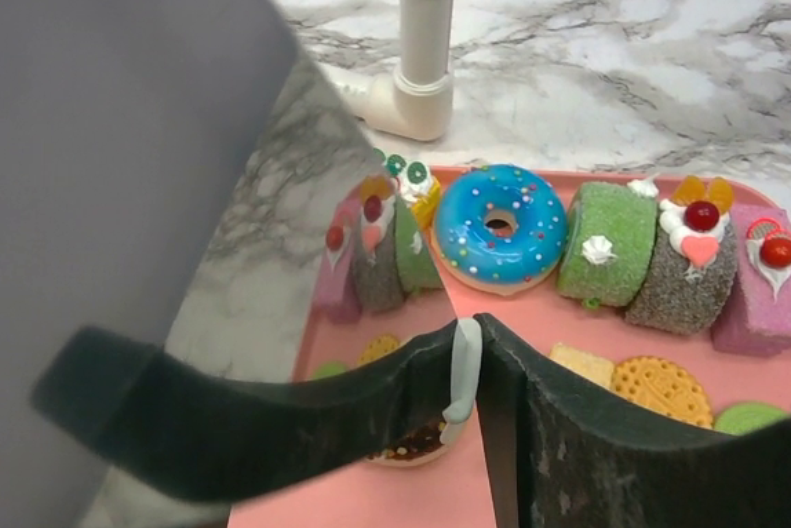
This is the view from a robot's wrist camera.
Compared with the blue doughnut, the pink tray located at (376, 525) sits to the left in the photo.
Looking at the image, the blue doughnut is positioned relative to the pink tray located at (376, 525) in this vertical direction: up.
